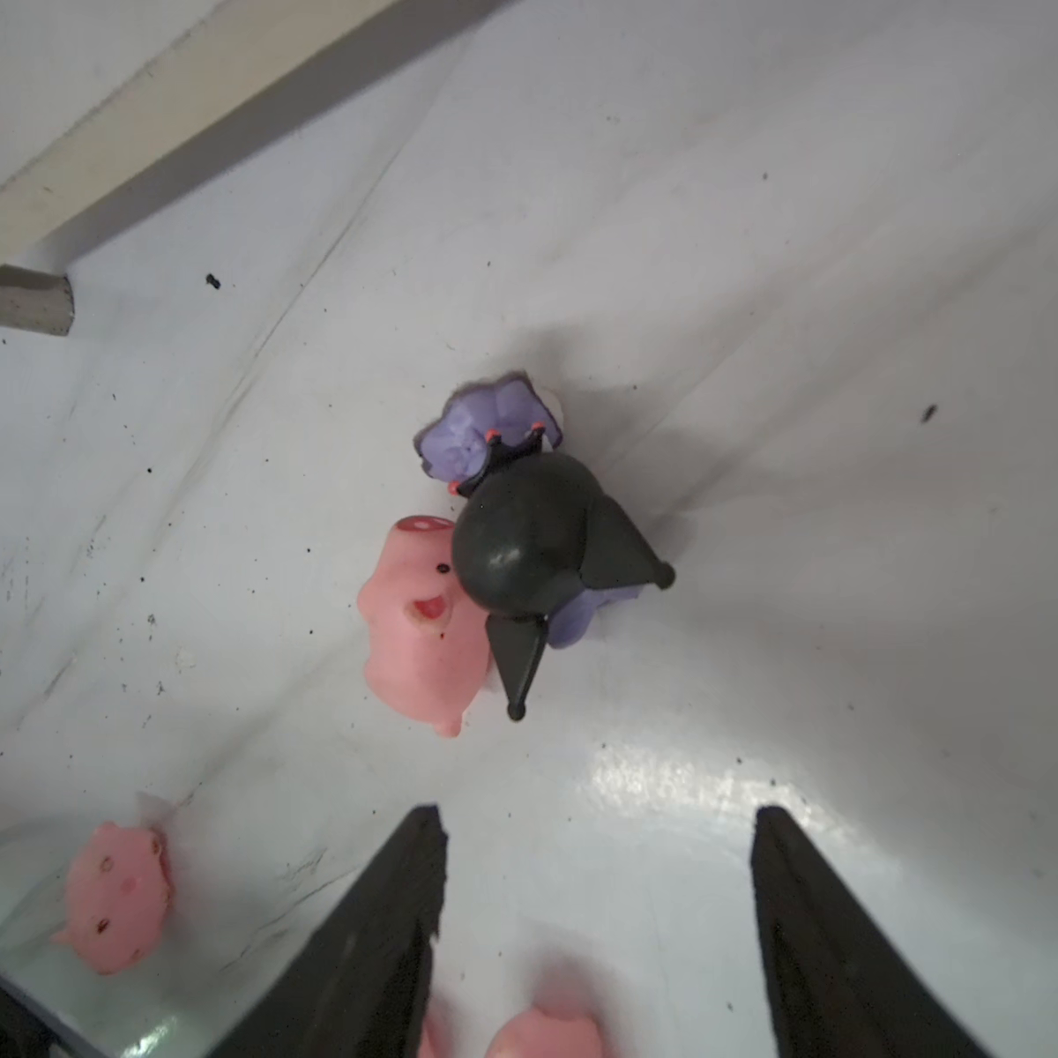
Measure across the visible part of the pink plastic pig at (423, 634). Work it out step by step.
Real span ≈ 4.8 cm
Opposite edges: (411, 516), (434, 727)
Span in pixels = √((434 - 411)² + (727 - 516)²) = 212 px
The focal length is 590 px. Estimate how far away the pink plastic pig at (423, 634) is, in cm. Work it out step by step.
Distance from the camera = focal length × real span / span in pixels = 590 × 4.8 / 212 = 13.4 cm
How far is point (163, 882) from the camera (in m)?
0.24
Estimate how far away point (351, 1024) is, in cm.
6.2
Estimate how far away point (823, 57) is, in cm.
11.5
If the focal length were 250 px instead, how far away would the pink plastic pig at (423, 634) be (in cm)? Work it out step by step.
Distance from the camera = focal length × real span / span in pixels = 250 × 4.8 / 212 = 5.7 cm
